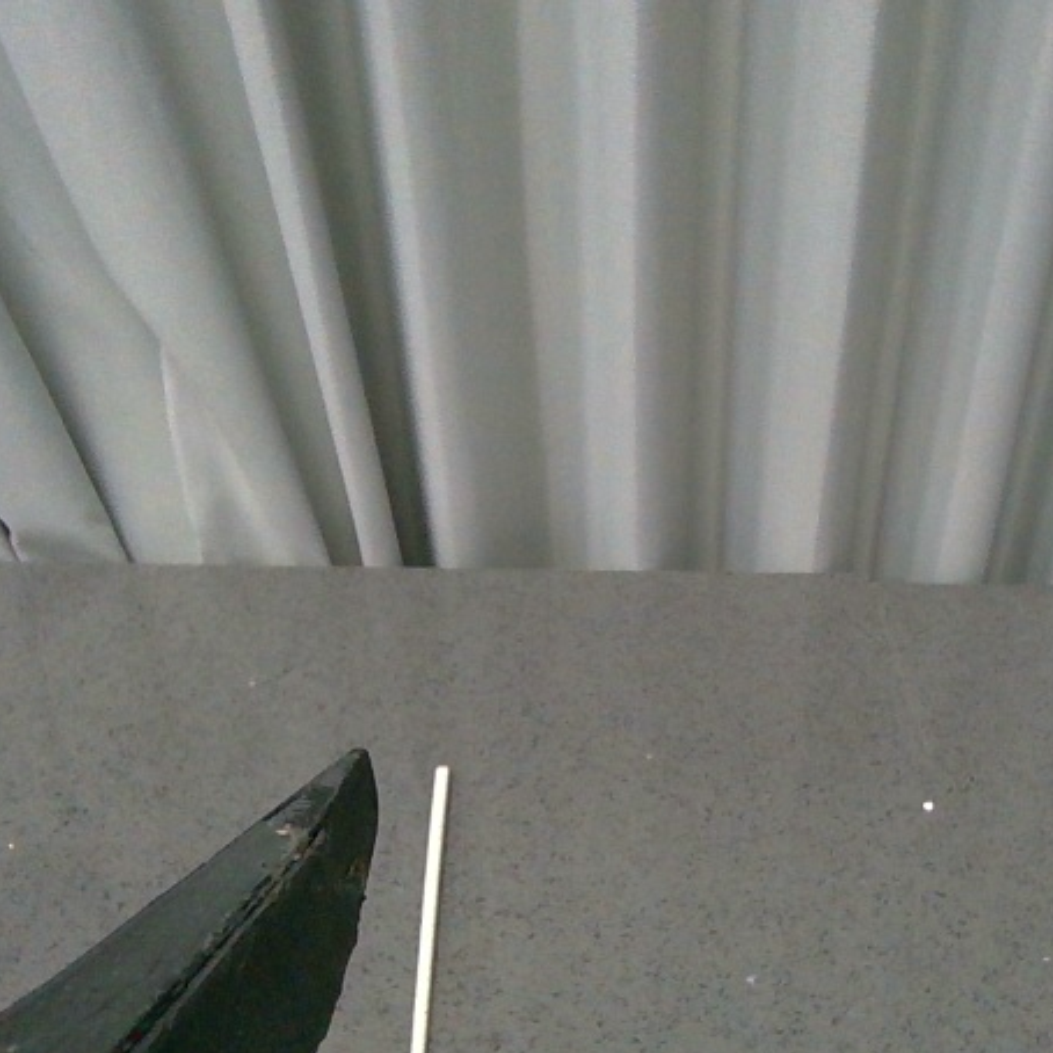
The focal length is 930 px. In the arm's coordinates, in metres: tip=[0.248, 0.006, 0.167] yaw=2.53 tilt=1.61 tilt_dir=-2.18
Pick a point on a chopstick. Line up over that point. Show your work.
Chopstick: at (425, 931)
Going straight down, the gripper lands: below the image
Error right in the image: about -0.119 m
Error up in the image: about 0.207 m
Image right, in the arm's axes = (cos(yaw), sin(yaw)) = (cos(2.53), sin(2.53)) = (-0.819, 0.574)
Image up, in the arm's axes = (-sin(yaw), cos(yaw)) = (-0.574, -0.819)
Move = error right * image right + error up * image up = -0.119 * (-0.819, 0.574) + 0.207 * (-0.574, -0.819) = (-0.021, -0.238) m
Goal = tip + move = (0.248, 0.006) + (-0.021, -0.238) = (0.227, -0.232) m
Length of the move = sqrt((-0.021)^2 + (-0.238)^2) = 0.239 m
Lined up already (within 0.02 m)? 0.239 >= 0.02, so no
